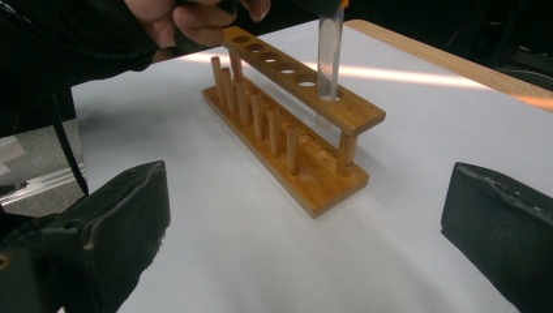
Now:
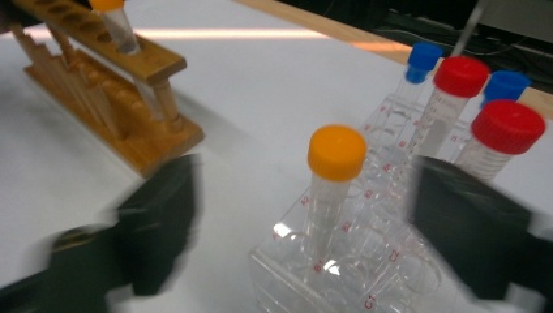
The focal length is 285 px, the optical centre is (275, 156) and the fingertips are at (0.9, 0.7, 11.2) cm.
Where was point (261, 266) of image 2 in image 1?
out of view
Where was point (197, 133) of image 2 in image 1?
[364, 180]
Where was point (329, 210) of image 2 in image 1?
out of view
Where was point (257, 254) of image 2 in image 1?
out of view
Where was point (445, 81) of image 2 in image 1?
out of view
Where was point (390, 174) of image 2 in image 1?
out of view
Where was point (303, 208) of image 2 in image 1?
out of view
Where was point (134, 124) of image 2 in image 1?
[303, 160]
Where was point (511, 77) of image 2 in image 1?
out of view
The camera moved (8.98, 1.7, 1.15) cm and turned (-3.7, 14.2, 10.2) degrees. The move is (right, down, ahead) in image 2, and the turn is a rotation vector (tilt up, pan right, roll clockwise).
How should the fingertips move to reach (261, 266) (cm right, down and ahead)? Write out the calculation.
Same point in image 1: out of view, so can't triangulate
Estimated depth: about 12.7 cm
Right of the camera = (x - centre x) * depth / focal length = (261 - 275) * 12.7 / 285 = -0.6 cm
Down from the camera = (y - centre y) * depth / focal length = (266 - 156) * 12.7 / 285 = 4.9 cm
Offset = (right, down, depth) - fingertips = (-0.6, 4.9, 12.7) - (0.9, 0.7, 11.2) = (-1.5, 4.2, 1.5) cm
Between the fingers? no
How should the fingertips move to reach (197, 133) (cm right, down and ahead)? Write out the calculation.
Same point in image 1: (364, 180)
Lens distortion: small
With the camera's turn undone = (364, 180) rotated by (3.7, -14.2, -10.2) degrees = (292, 152)
Disparity in x = 292 - 197 = 95 px
Pixels from centre = 292 - 275 = 17 px
Depth = (focal length * move right - pixels from centre * move ahead) / disparity = (285 * 8.98 - 17 * 1.15) / 95 = (2559.3 - 19.55) / 95 = 2539.75 / 95 = 26.7 cm
Right of the camera = (x - centre x) * depth / focal length = (197 - 275) * 26.7 / 285 = -7.3 cm
Down from the camera = (y - centre y) * depth / focal length = (133 - 156) * 26.7 / 285 = -2.2 cm
Offset = (right, down, depth) - fingertips = (-7.3, -2.2, 26.7) - (0.9, 0.7, 11.2) = (-8.2, -2.9, 15.5) cm
Between the fingers? no
